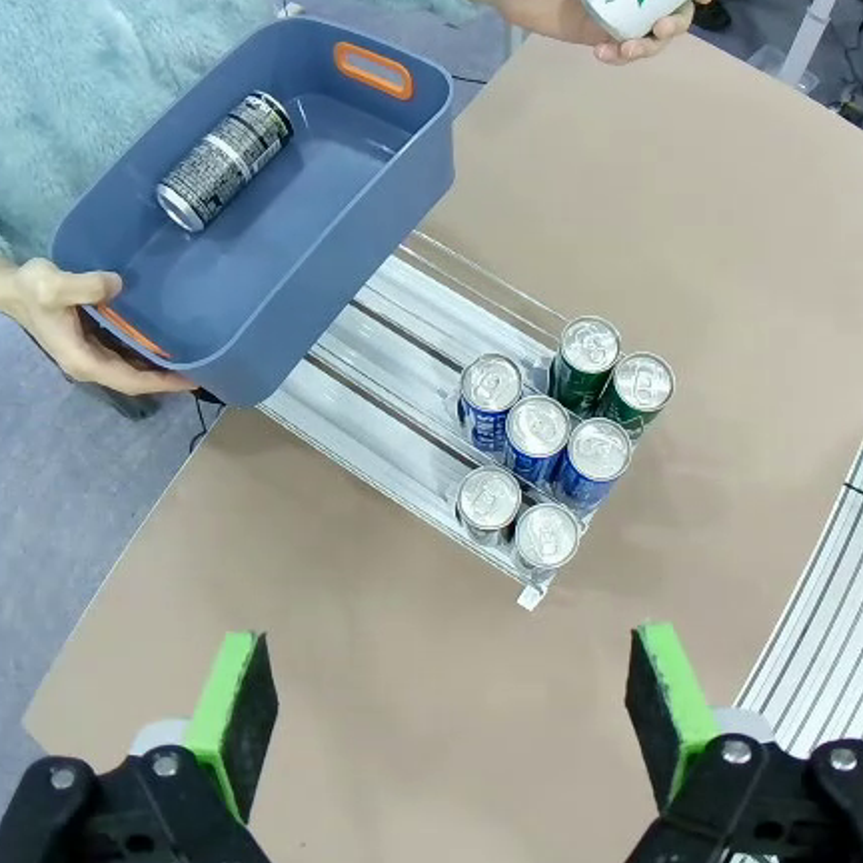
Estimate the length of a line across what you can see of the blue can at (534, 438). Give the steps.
Physical size ≈ 4.7 cm
Opposite edges: (506, 427), (562, 449)
Apparent size = √((562 − 506)² + (449 − 427)²) = 60 px
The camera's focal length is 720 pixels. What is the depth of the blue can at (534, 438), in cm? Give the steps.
Depth = focal length × physical size / apparent size = 720 × 4.7 / 60 = 56.4 cm
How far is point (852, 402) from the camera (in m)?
0.71
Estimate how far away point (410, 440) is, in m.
0.71
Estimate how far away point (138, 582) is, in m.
0.68
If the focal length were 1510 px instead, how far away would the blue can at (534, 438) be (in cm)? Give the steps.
Depth = focal length × physical size / apparent size = 1510 × 4.7 / 60 = 118.3 cm
